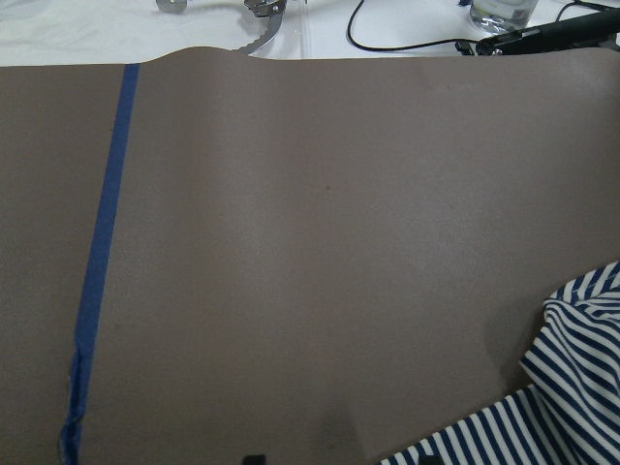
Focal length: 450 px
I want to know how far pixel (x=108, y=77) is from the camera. 29.9 cm
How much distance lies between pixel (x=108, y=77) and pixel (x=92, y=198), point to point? 10.0 cm
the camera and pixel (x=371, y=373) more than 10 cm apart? Yes
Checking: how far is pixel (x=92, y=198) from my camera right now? 24.6 cm
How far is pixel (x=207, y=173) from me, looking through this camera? 25.9 cm
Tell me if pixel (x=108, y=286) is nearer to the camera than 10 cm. No
